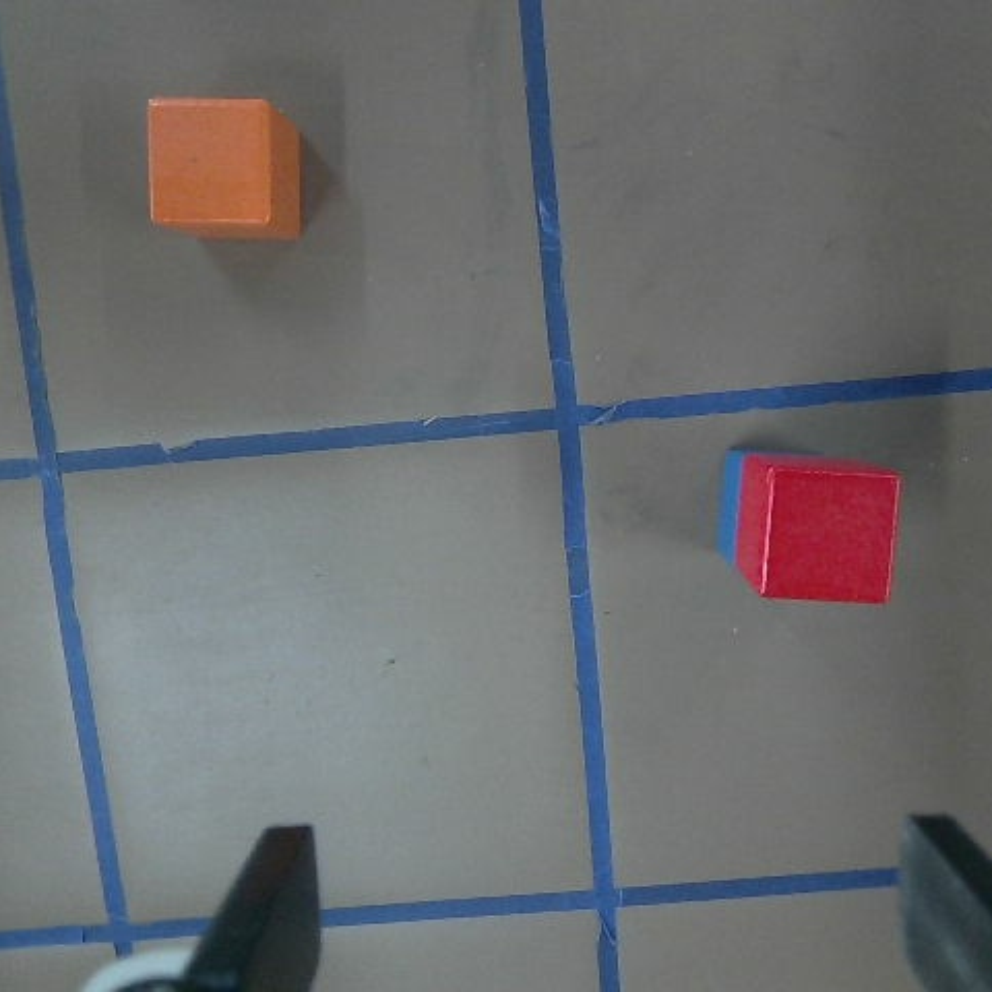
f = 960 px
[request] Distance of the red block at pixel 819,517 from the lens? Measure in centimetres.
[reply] 34.7 cm.
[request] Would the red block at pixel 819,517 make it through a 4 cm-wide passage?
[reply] No.
